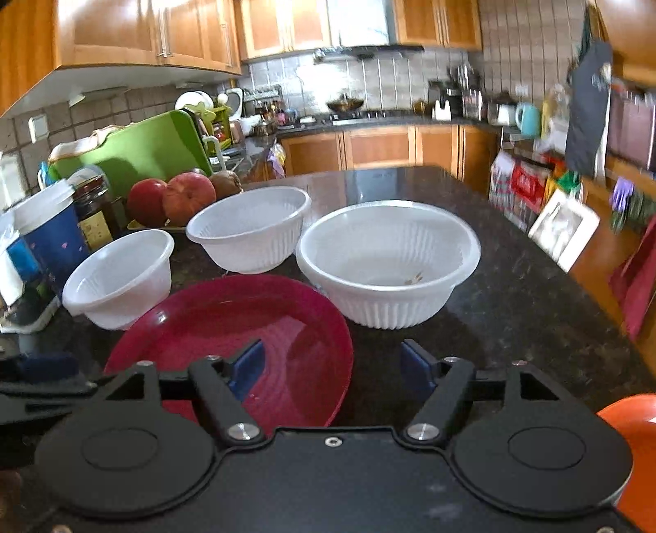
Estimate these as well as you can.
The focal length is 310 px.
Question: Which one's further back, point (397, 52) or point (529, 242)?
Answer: point (397, 52)

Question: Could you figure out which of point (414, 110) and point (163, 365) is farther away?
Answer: point (414, 110)

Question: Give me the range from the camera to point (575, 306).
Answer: 0.21 meters

